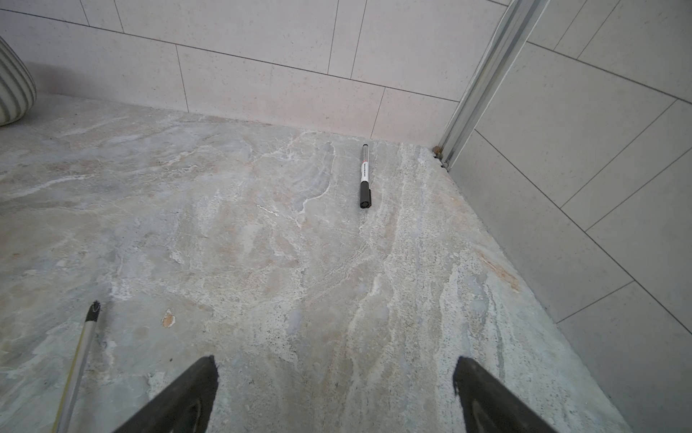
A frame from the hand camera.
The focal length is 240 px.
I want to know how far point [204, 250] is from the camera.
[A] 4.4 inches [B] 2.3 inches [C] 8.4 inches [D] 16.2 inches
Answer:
[C] 8.4 inches
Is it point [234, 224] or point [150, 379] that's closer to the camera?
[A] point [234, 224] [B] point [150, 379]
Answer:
[B] point [150, 379]
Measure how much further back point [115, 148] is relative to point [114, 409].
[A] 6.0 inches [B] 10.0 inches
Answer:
[A] 6.0 inches
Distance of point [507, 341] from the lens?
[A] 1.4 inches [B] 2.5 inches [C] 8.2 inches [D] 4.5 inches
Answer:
[C] 8.2 inches
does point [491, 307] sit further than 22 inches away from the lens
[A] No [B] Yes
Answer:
[A] No
